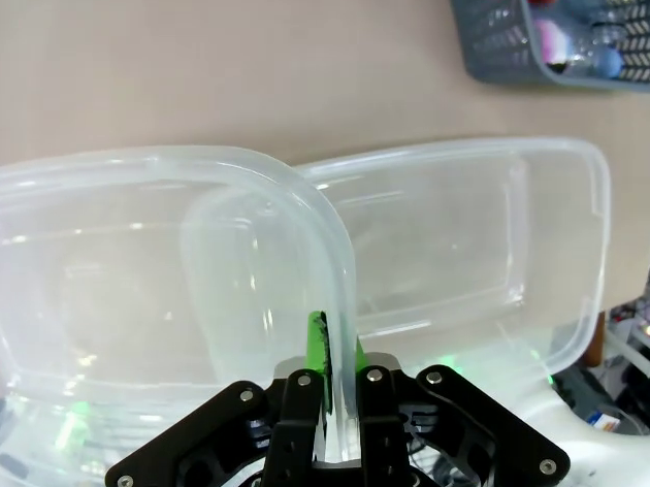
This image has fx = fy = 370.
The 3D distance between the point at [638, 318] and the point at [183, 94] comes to 219.7 cm.
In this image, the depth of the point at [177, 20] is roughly 26.3 cm.
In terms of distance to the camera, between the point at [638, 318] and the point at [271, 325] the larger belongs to the point at [638, 318].
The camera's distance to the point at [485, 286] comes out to 35.9 cm.
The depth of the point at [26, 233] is 29.2 cm.
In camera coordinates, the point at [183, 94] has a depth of 28.3 cm.
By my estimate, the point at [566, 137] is 31.8 cm from the camera.
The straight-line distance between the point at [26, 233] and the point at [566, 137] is 55.8 cm.
